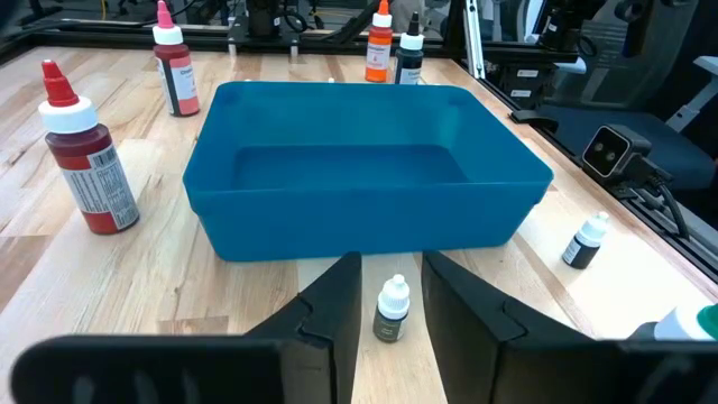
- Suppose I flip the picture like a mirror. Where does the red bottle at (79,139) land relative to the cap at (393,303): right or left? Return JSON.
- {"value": "right"}
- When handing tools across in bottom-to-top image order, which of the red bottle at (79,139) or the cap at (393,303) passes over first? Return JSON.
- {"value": "the cap"}
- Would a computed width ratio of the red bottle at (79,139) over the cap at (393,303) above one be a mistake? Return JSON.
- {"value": "no"}
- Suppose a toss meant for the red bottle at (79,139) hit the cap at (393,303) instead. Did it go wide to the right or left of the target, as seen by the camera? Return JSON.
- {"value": "right"}
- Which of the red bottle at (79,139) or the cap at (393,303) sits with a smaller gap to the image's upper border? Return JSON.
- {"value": "the red bottle"}
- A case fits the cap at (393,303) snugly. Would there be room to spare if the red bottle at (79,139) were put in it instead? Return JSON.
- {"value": "no"}
